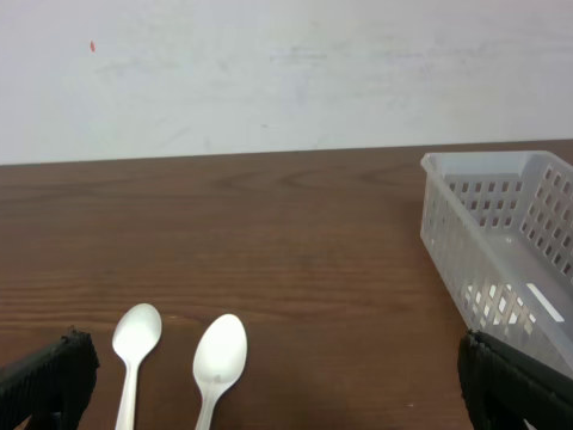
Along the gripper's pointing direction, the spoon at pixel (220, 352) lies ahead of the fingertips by 139 millimeters.
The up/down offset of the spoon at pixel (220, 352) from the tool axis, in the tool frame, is 142 millimeters down.
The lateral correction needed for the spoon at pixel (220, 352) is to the left.
